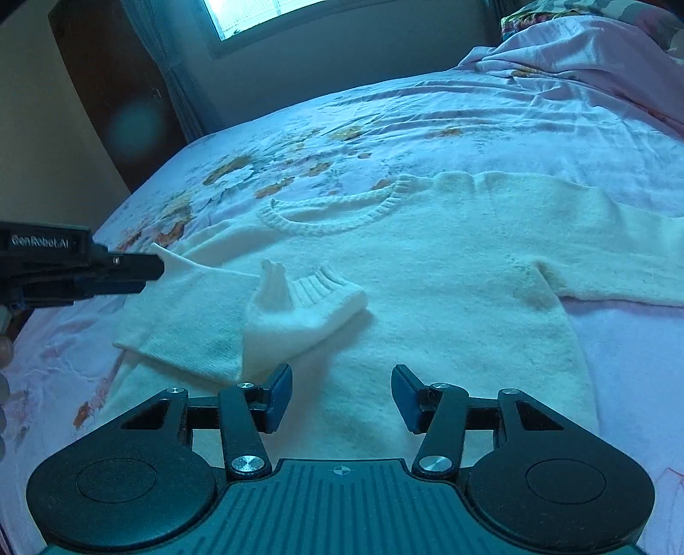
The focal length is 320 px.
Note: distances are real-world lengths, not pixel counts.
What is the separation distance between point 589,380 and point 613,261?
0.109 metres

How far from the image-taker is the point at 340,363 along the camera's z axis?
19.0 centimetres

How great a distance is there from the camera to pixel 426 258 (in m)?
0.235

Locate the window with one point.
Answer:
(265,13)

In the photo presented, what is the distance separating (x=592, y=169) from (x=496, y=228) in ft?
0.578

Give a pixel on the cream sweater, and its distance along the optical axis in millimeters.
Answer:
(427,273), 222 millimeters

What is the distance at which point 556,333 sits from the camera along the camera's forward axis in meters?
0.155

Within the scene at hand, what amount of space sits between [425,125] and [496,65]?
18.85 inches

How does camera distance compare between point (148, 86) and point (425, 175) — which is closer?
point (425, 175)

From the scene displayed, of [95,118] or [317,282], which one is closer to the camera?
[317,282]

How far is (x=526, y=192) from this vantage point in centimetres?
25.3

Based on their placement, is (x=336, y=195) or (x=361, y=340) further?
(x=336, y=195)

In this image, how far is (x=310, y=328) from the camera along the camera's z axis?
0.182 meters

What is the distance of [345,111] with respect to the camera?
66.9 cm

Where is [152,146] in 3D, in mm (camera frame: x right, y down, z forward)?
(-1376, -1080, 1846)

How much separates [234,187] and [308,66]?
1428 mm

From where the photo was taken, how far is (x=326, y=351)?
7.45 inches

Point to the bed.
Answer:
(470,123)

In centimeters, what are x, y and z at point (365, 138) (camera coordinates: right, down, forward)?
(3.9, -25.3, 47.4)

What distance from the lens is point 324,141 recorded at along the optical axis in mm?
524
